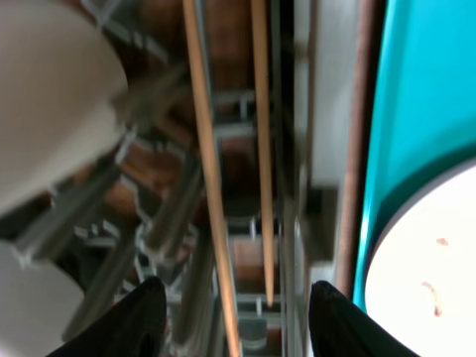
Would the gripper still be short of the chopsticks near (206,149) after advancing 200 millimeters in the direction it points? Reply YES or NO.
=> NO
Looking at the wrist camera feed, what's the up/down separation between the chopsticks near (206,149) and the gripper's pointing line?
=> 16 millimeters up
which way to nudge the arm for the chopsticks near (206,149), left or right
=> Left
